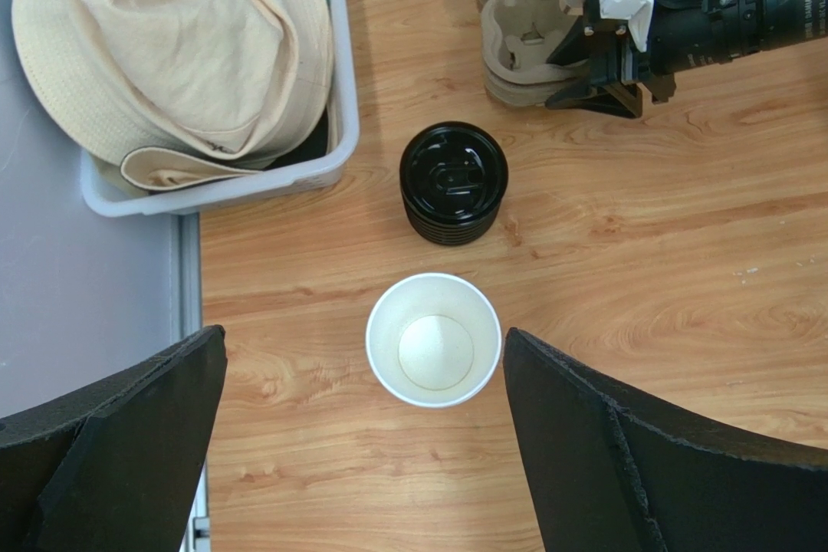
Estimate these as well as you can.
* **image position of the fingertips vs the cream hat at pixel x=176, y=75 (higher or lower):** lower
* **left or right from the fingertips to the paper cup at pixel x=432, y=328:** right
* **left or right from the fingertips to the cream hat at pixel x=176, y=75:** left
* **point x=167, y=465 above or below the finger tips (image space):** below
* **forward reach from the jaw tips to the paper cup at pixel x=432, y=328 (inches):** 6.0
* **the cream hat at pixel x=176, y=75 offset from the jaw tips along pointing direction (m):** 0.261
